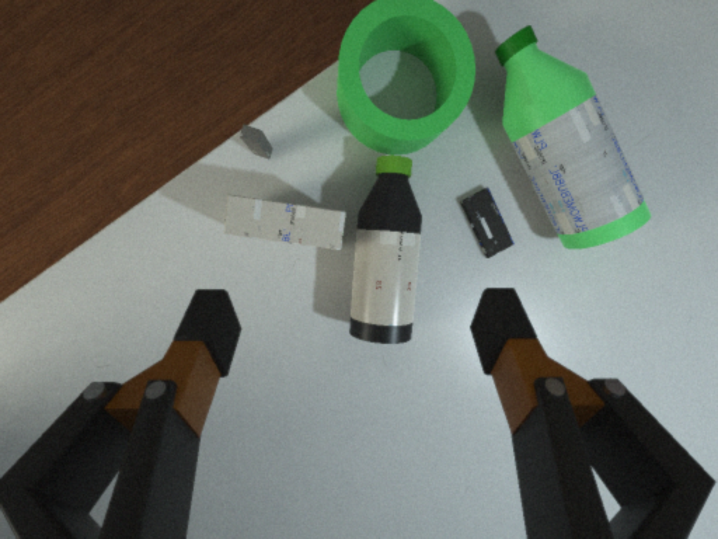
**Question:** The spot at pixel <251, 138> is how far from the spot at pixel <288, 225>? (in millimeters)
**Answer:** approx. 71 mm

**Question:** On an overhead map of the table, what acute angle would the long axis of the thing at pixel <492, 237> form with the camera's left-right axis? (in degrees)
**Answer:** approx. 62°

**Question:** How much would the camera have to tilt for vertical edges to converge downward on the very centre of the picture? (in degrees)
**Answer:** approx. 7°

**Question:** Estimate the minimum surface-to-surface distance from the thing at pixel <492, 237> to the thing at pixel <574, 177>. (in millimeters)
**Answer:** approx. 33 mm

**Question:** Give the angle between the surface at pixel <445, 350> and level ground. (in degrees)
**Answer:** approx. 0°

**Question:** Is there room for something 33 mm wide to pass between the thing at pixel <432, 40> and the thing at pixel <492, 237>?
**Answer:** yep

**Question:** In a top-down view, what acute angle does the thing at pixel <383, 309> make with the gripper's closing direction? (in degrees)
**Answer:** approx. 85°

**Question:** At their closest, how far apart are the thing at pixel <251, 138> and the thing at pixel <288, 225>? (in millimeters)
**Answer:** approx. 41 mm

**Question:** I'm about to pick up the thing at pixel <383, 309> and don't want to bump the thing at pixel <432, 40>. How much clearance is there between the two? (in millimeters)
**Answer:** approx. 11 mm

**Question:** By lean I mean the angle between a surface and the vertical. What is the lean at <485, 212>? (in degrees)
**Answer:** approx. 90°

